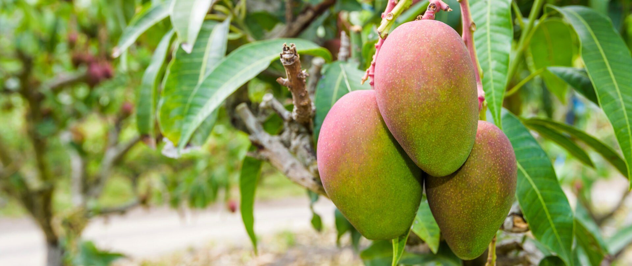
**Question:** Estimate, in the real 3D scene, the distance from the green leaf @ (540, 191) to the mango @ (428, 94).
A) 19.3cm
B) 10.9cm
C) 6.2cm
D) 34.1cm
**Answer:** A) 19.3cm

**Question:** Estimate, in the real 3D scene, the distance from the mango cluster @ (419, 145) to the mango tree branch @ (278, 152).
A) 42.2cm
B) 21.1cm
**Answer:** B) 21.1cm

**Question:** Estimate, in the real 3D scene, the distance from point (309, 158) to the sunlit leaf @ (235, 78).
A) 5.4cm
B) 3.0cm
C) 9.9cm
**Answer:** C) 9.9cm

